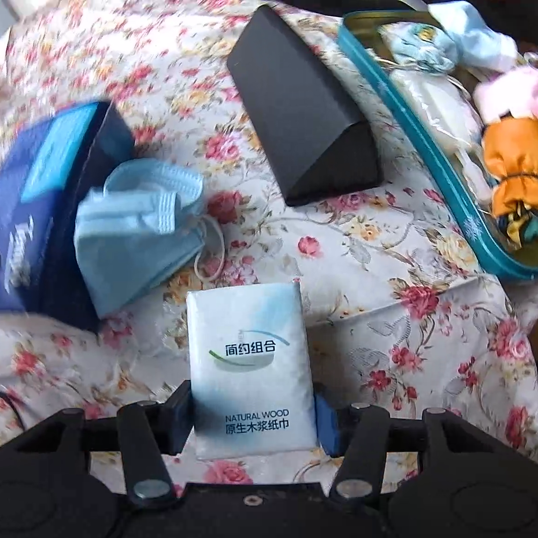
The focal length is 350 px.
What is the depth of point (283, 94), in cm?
17.6
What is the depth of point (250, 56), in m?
0.201
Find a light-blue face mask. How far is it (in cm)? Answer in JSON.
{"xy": [134, 237], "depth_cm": 16.2}
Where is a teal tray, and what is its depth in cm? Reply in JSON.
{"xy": [494, 258], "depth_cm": 16.8}
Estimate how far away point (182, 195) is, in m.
0.181
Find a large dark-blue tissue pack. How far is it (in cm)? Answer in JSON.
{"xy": [64, 155], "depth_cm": 16.9}
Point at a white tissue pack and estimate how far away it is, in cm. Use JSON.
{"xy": [250, 367], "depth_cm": 13.1}
